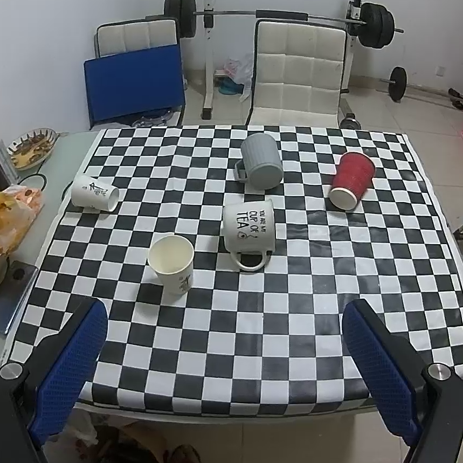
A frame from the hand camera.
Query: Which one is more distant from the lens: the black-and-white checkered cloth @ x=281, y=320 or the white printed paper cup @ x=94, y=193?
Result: the white printed paper cup
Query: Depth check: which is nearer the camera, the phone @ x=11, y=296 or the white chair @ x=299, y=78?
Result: the phone
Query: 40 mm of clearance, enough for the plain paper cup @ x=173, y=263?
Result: no
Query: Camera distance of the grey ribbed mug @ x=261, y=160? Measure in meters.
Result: ~0.700 m
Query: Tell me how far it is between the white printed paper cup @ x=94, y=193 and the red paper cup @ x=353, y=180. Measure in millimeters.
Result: ~552 mm
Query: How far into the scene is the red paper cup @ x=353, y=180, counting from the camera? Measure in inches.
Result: ~26.5 in
